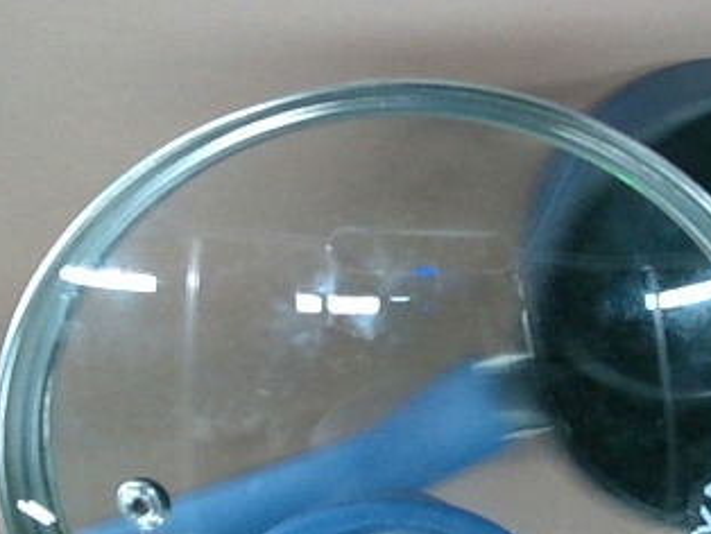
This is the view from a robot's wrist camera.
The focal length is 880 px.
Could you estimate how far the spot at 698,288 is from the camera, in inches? around 7.0 inches
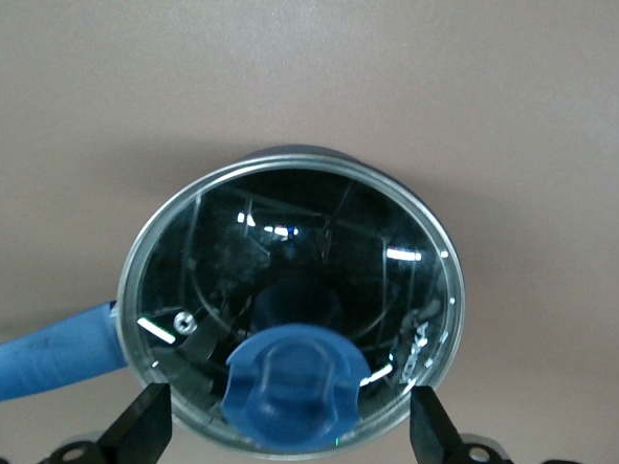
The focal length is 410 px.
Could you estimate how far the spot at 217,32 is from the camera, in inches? around 9.4 inches
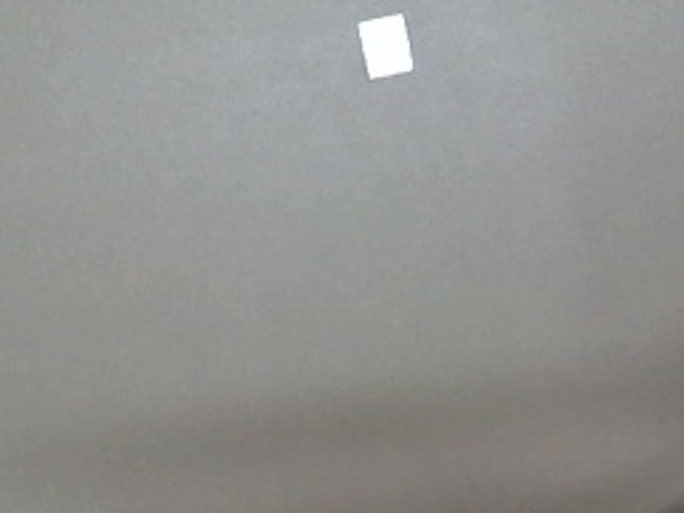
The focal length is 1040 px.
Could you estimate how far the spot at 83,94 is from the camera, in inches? around 22.3 inches
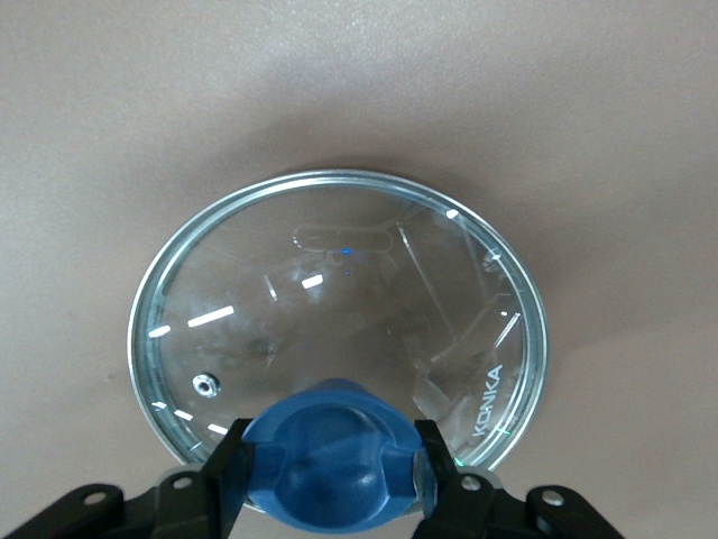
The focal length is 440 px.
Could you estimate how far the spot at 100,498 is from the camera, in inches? around 4.1 inches
